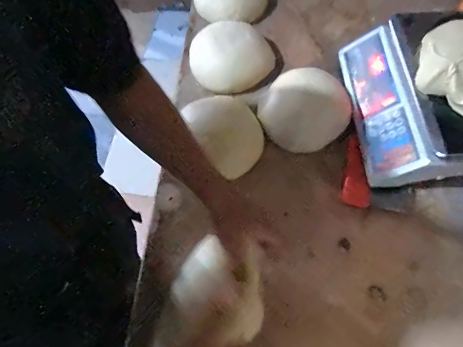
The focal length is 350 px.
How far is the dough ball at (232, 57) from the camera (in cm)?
74.8
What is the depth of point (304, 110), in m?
0.620
